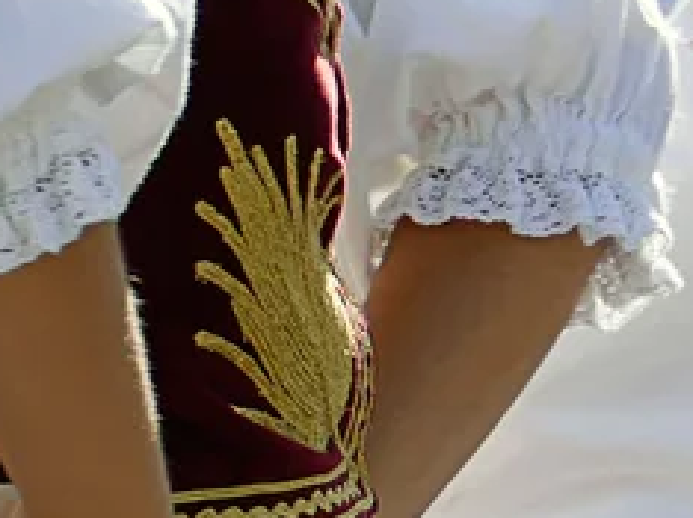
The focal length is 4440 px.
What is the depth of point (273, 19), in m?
1.515
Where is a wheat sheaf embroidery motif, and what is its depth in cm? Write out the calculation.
Pixel: (282, 291)
Opposite edges: (229, 122), (309, 448)
Apparent size = sqrt((309 - 229)^2 + (448 - 122)^2) = 336 px
Actual size ≈ 11.6 cm
Distance from the camera = focal length * actual size / apparent size = 4440 * 11.6 / 336 = 153.3 cm
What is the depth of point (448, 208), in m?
1.665
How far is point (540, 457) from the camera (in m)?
1.940
